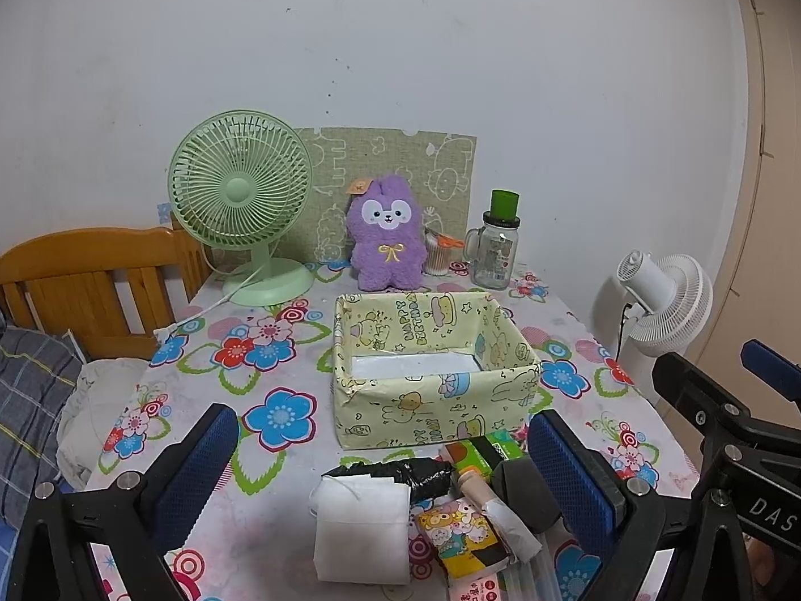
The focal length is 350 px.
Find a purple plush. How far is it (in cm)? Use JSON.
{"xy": [386, 236], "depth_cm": 60.9}
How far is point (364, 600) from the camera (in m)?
0.199
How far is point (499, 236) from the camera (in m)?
0.608
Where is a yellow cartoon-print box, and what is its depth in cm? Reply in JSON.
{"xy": [434, 393], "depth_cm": 29.0}
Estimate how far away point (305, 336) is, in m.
0.503
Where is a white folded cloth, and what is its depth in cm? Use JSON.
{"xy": [363, 529], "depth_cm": 22.3}
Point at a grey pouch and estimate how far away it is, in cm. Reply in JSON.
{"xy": [528, 495], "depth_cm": 24.5}
